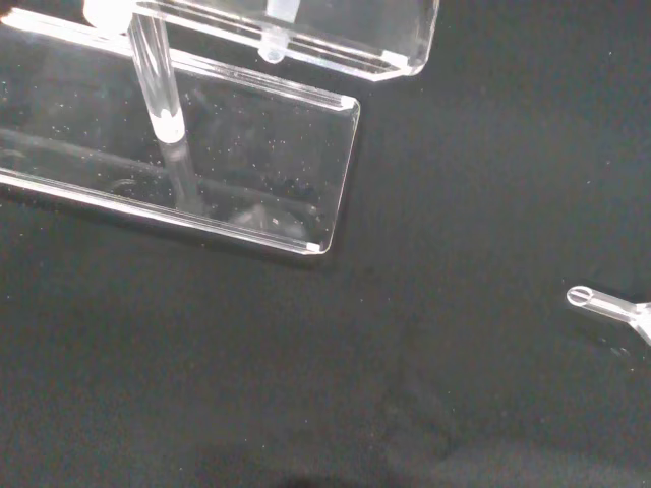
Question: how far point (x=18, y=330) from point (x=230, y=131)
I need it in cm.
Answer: 15.0 cm or so.

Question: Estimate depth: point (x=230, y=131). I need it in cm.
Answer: It's about 34.9 cm away.

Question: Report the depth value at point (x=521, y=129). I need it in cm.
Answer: The depth is 37.7 cm.

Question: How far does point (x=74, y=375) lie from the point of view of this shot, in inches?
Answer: Roughly 12.1 in from the viewpoint.

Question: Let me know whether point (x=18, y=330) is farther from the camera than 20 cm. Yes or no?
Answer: yes

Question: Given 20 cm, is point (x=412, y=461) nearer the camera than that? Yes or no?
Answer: no

